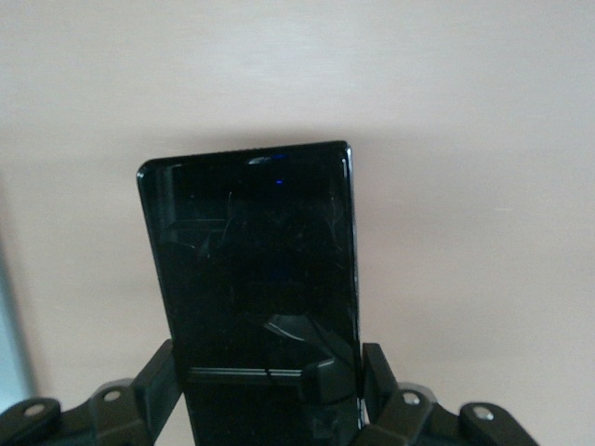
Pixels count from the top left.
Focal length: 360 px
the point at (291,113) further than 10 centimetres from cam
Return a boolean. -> true
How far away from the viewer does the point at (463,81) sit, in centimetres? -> 22.2 centimetres
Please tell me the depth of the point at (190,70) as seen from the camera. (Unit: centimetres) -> 21.9 centimetres
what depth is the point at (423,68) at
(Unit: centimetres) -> 21.9 centimetres
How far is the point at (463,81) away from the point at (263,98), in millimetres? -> 125 millimetres
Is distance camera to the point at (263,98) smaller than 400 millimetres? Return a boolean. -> true
